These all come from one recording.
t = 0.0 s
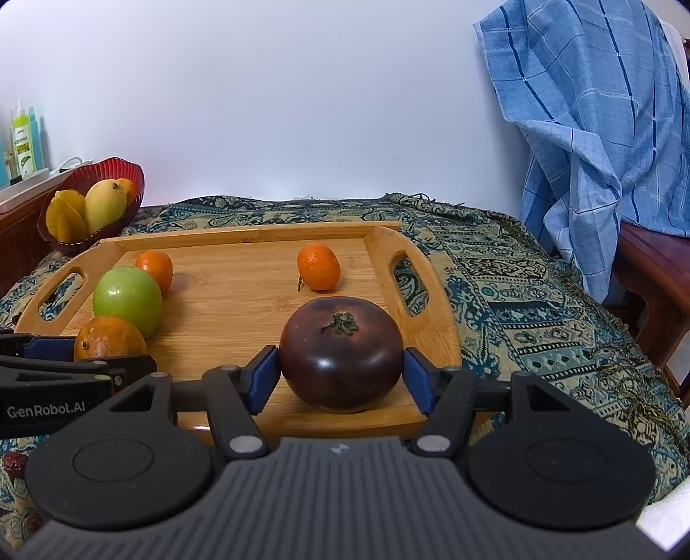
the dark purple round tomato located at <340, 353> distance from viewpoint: 5.0 in
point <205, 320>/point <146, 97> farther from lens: point <146, 97>
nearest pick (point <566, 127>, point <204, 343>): point <204, 343>
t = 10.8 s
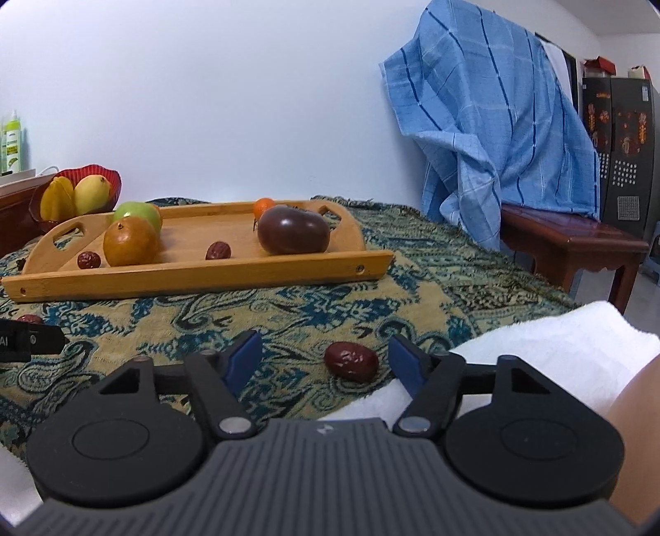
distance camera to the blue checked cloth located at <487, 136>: 25.6 in
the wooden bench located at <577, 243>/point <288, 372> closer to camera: point <288, 372>
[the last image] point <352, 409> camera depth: 5.2 in
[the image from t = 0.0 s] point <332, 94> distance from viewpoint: 21.8 in
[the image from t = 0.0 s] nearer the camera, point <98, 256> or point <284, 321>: point <284, 321>
